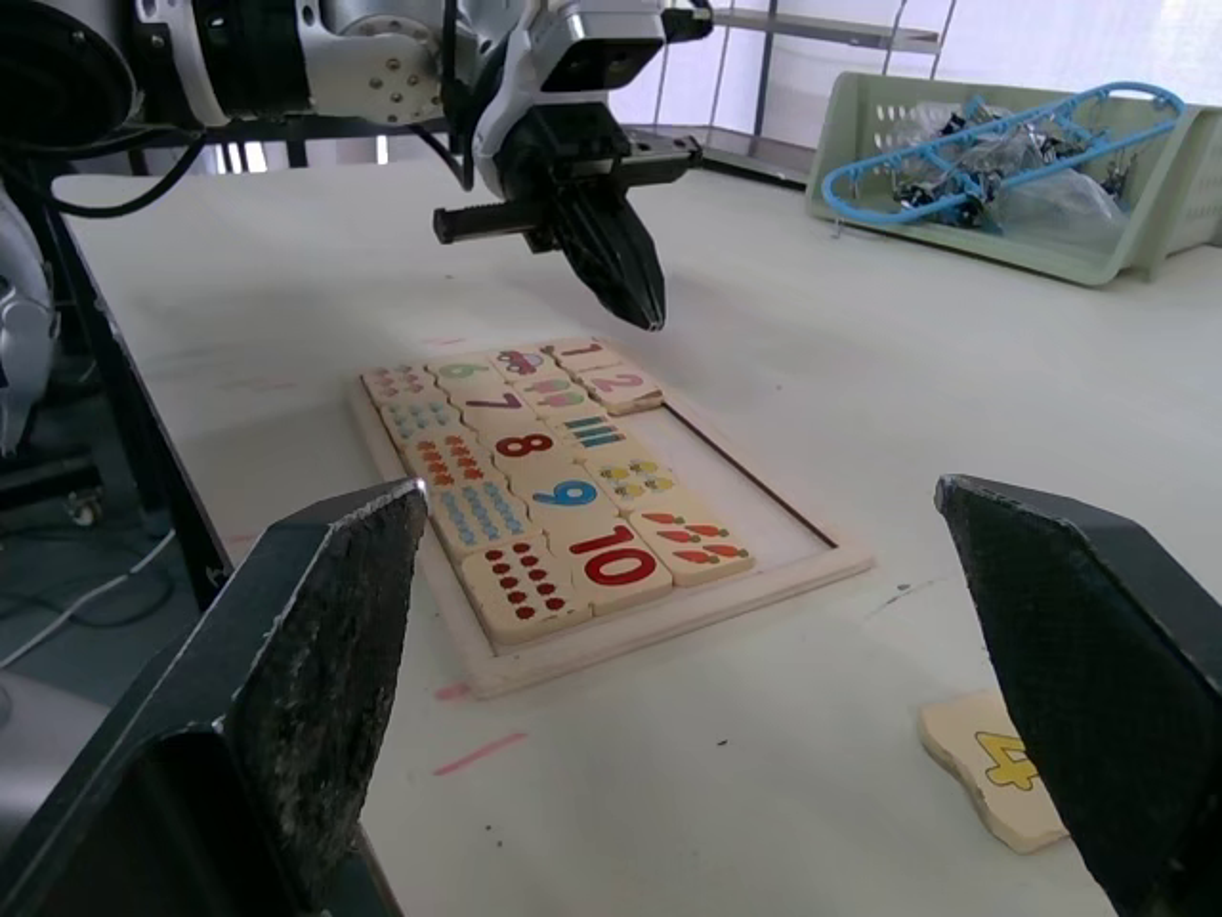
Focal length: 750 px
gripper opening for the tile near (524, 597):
2.8 cm.
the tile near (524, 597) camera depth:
20.6 cm.
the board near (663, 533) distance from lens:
23.4 cm.
